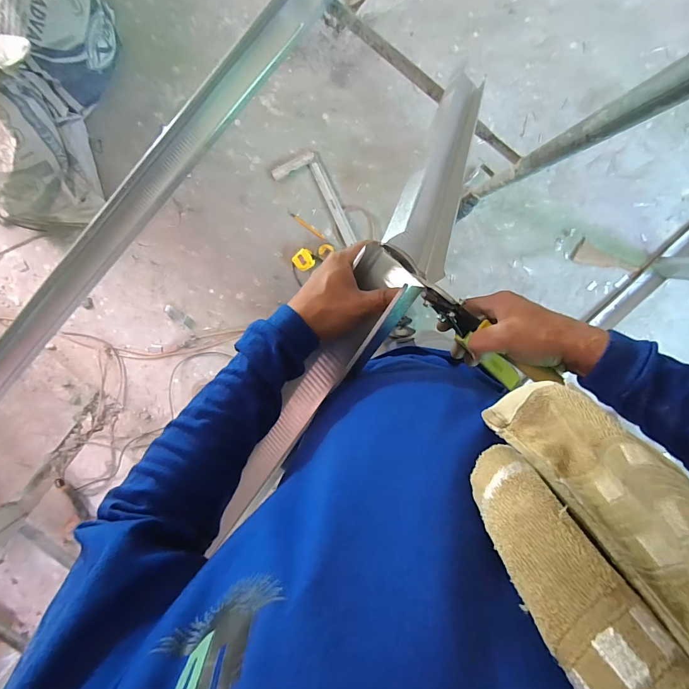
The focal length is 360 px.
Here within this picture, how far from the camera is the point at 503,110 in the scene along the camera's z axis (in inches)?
44.73

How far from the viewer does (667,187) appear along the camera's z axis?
113.5 cm

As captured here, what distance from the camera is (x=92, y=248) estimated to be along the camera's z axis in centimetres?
78.9

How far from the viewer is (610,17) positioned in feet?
3.453

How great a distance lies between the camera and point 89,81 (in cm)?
111.3

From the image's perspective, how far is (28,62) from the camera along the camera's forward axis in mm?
1017

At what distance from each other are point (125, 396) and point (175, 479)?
50.94 inches

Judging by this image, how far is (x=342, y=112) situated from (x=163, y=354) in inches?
41.48

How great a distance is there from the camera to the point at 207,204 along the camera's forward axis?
1268 mm

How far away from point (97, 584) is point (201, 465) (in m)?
0.105

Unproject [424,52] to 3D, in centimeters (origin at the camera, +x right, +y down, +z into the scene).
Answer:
(25.3, -92.4, 113.4)

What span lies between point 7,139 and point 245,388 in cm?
123.3

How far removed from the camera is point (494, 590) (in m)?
0.153

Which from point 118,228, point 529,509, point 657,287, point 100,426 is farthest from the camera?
point 100,426

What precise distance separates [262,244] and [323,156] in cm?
35.9

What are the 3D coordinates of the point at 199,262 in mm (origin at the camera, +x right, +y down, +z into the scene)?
(-521, -295, 1308)

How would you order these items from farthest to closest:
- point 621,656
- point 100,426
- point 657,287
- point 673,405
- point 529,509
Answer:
point 100,426
point 657,287
point 673,405
point 529,509
point 621,656

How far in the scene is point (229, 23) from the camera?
113.5 centimetres

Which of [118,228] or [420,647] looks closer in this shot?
[420,647]

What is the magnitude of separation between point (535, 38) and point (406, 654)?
4.955ft

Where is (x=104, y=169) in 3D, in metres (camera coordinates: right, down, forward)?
(-0.813, -0.594, 1.232)

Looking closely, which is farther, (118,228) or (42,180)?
(42,180)

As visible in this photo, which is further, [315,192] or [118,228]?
[315,192]
